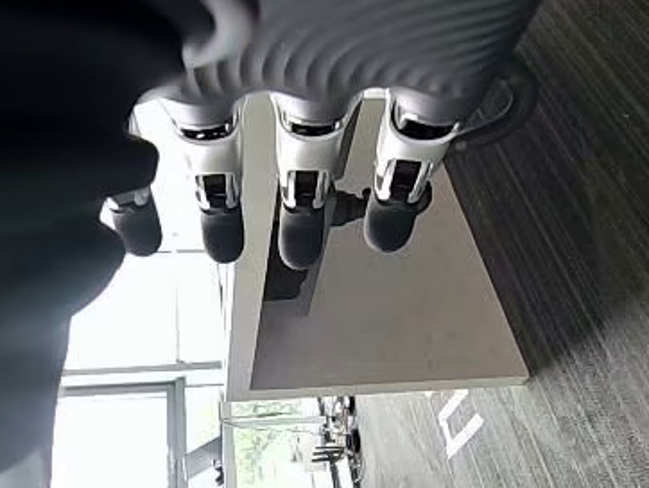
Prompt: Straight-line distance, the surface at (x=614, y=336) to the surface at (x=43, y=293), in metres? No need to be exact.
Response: Approximately 1.11 m.

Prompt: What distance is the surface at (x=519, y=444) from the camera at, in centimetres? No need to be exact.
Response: About 129 cm from the camera.

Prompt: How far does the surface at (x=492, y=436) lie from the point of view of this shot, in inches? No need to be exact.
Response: Somewhere near 56 in.

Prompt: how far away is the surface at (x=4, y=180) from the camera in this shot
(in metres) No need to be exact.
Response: About 0.05 m.

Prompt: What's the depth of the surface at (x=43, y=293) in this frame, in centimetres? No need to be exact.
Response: I'd say 6 cm.

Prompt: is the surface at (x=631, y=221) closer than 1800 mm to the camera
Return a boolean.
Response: True

